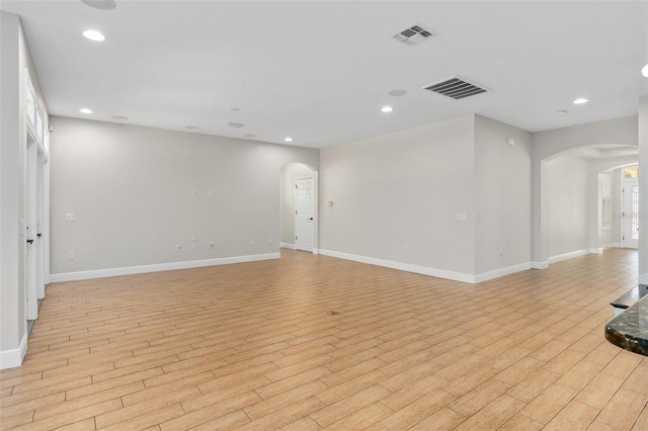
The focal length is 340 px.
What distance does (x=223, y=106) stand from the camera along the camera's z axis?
17.4 ft

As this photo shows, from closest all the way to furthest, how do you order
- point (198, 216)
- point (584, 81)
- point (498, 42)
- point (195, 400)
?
point (195, 400)
point (498, 42)
point (584, 81)
point (198, 216)

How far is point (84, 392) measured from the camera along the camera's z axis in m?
2.37

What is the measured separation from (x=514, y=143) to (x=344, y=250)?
438cm

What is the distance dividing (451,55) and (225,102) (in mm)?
3233

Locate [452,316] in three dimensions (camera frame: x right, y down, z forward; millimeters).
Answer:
(1533, 1205, 4051)

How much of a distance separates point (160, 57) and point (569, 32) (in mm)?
3975

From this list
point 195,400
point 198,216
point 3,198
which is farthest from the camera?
point 198,216

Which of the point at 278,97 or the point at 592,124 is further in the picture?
the point at 592,124

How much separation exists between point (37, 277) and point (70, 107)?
266 cm

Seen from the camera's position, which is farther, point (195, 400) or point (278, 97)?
point (278, 97)

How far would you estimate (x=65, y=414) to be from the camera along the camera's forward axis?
6.90ft

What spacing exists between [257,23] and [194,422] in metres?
3.03

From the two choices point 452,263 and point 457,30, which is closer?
point 457,30

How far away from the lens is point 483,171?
5949 mm

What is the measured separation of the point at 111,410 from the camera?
7.05 feet

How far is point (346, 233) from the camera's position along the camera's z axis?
27.7 ft

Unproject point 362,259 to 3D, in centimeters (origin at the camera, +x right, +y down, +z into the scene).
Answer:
(92, 104, 796)

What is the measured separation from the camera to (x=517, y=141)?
265 inches

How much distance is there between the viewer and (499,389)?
7.91 ft

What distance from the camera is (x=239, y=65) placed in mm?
3758

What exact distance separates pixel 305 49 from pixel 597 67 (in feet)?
10.7

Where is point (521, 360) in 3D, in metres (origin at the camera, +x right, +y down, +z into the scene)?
(1.68, 1.23, 2.87)
